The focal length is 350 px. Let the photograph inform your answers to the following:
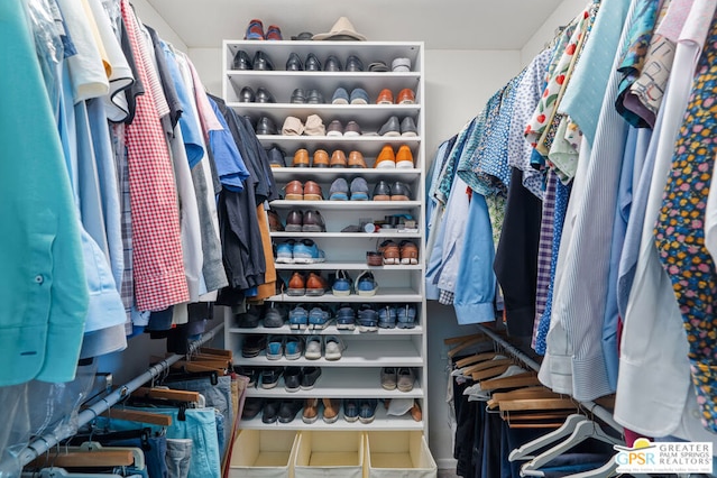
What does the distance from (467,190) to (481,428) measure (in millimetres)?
856

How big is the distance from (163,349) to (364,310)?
96 centimetres

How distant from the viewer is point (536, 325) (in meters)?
0.74

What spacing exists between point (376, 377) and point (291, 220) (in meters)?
0.94

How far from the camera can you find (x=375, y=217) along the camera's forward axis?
2018 mm

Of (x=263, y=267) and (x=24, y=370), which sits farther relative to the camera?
(x=263, y=267)

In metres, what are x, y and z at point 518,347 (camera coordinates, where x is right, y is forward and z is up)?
(0.67, 1.47, -0.45)

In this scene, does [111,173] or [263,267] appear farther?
[263,267]

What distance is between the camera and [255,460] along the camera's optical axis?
1.74 metres

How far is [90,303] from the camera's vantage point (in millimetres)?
489

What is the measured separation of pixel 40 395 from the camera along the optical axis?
662 mm

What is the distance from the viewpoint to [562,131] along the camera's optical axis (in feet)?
2.11

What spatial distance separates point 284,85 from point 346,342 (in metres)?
1.42

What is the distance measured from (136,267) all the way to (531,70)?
1.00 m

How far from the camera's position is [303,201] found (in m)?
1.73

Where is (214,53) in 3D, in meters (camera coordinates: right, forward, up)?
(-0.84, 2.04, 1.09)

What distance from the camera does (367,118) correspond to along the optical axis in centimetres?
188

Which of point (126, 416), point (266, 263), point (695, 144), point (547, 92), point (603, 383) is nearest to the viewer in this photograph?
point (695, 144)

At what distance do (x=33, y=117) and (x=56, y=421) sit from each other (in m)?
0.63

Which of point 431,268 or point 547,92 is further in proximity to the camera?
point 431,268

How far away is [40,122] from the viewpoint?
440 millimetres

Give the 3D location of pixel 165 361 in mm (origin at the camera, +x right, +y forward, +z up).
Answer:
(-643, 1166, -409)

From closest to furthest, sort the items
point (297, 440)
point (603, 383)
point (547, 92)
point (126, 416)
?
point (603, 383) → point (547, 92) → point (126, 416) → point (297, 440)
